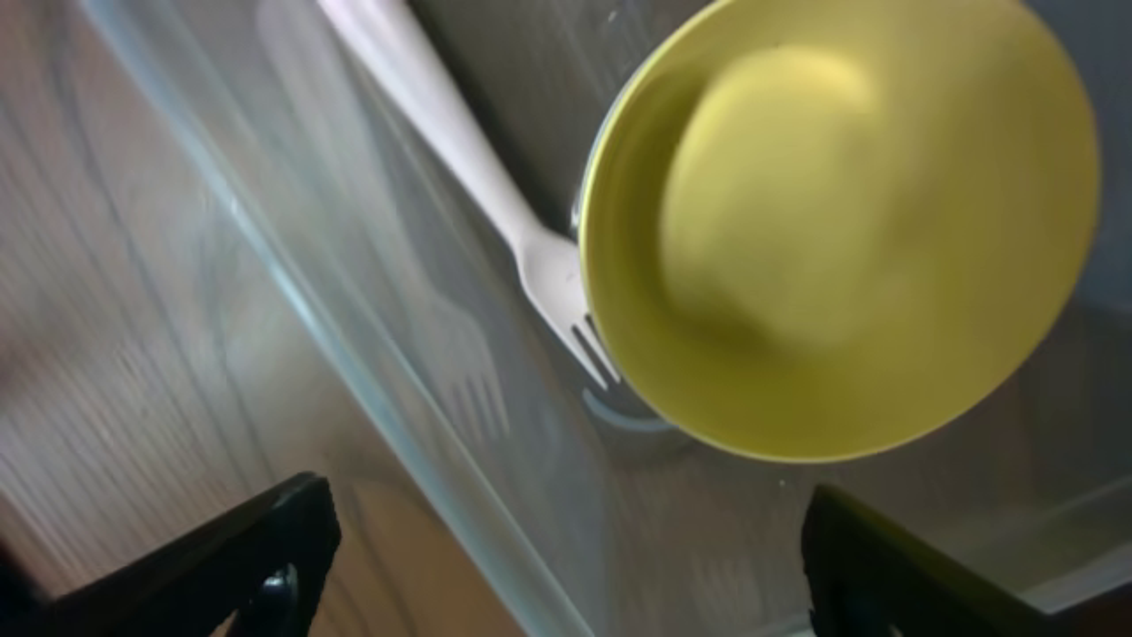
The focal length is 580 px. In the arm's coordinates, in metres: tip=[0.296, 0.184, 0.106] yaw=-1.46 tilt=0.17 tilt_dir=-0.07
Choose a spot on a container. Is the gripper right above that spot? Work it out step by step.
Container: pixel (627, 528)
Where the gripper would land: (552, 332)
Error right in the image ≈ 0.030 m
Error up in the image ≈ -0.086 m
Image right, in the arm's axes = (cos(yaw), sin(yaw)) = (cos(-1.46), sin(-1.46)) = (0.111, -0.994)
Image up, in the arm's axes = (-sin(yaw), cos(yaw)) = (0.994, 0.111)
Move = error right × image right + error up × image up = 0.030 × (0.111, -0.994) + (-0.086) × (0.994, 0.111) = (-0.082, -0.039) m
Goal = tip + move = (0.296, 0.184) + (-0.082, -0.039) = (0.214, 0.145) m
Distance to move = √((-0.082)² + (-0.039)²) = 0.091 m
Lined up (within 0.02 m)? 0.091 ≥ 0.02, so no
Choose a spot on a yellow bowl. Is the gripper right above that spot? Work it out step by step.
Yellow bowl: pixel (961, 61)
Where the gripper would land: (552, 332)
Error right in the image ≈ 0.094 m
Error up in the image ≈ 0.081 m
Image right, in the arm's axes = (cos(yaw), sin(yaw)) = (cos(-1.46), sin(-1.46)) = (0.111, -0.994)
Image up, in the arm's axes = (-sin(yaw), cos(yaw)) = (0.994, 0.111)
Move = error right × image right + error up × image up = 0.094 × (0.111, -0.994) + 0.081 × (0.994, 0.111) = (0.091, -0.084) m
Goal = tip + move = (0.296, 0.184) + (0.091, -0.084) = (0.387, 0.100) m
Distance to move = √(0.091² + (-0.084)²) = 0.124 m
Lined up (within 0.02 m)? 0.124 ≥ 0.02, so no
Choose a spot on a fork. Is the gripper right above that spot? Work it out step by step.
Fork: pixel (363, 29)
Where the gripper would land: (552, 332)
Error right in the image ≈ -0.060 m
Error up in the image ≈ 0.099 m
Image right, in the arm's axes = (cos(yaw), sin(yaw)) = (cos(-1.46), sin(-1.46)) = (0.111, -0.994)
Image up, in the arm's axes = (-sin(yaw), cos(yaw)) = (0.994, 0.111)
Move = error right × image right + error up × image up = -0.060 × (0.111, -0.994) + 0.099 × (0.994, 0.111) = (0.092, 0.071) m
Goal = tip + move = (0.296, 0.184) + (0.092, 0.071) = (0.388, 0.255) m
Distance to move = √(0.092² + 0.071²) = 0.116 m
Lined up (within 0.02 m)? 0.116 ≥ 0.02, so no
